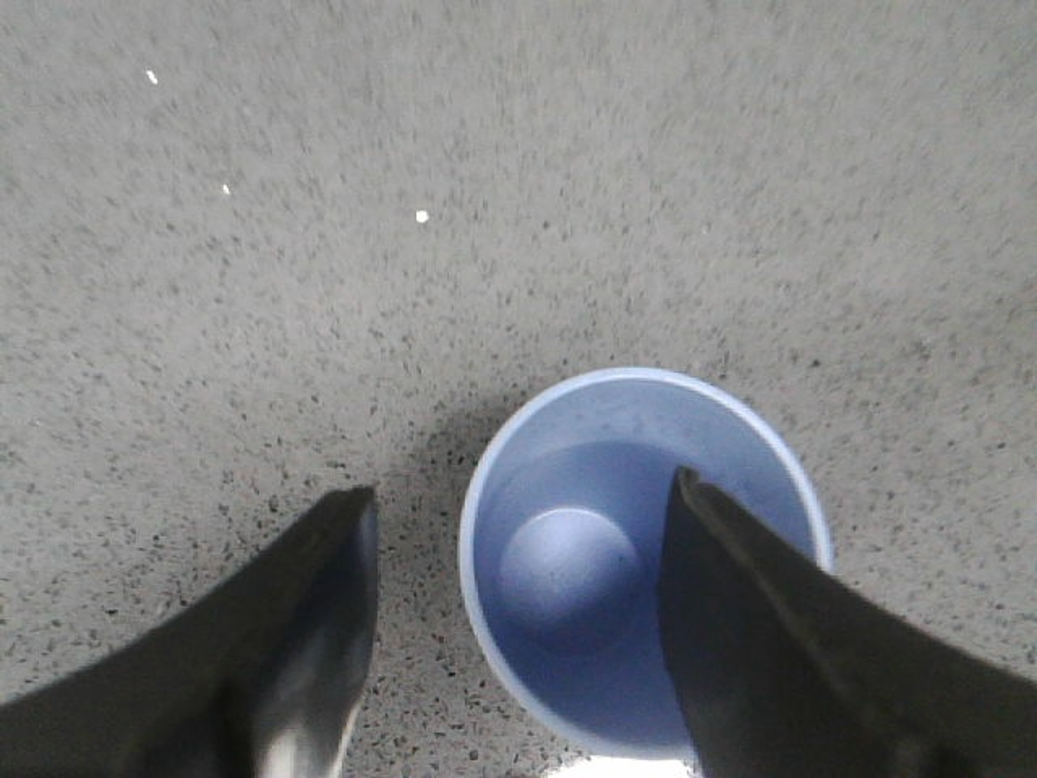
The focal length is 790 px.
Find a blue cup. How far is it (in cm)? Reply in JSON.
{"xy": [563, 517], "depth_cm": 27.2}
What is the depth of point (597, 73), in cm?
34.0
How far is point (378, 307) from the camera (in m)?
0.293
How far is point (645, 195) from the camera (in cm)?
32.0
